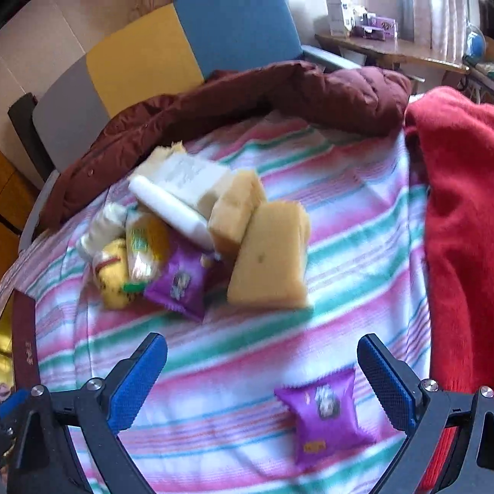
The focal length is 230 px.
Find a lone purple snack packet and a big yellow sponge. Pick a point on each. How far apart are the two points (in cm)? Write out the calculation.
Lone purple snack packet: at (324, 411), depth: about 12.3 cm
Big yellow sponge: at (269, 258), depth: about 15.8 cm
Difference across the image: about 10.2 cm
Depth difference = 15.8 - 12.3 = 3.5 cm
Straight-line distance = sqrt(difference across the image^2 + depth difference^2) = sqrt(10.2^2 + 3.5^2) = 10.8 cm
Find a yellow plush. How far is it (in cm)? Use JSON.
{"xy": [111, 273], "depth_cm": 19.0}
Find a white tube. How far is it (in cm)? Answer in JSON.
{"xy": [171, 209], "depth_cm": 18.5}
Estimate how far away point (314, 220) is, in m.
0.225
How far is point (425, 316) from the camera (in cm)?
14.4
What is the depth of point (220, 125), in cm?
34.1
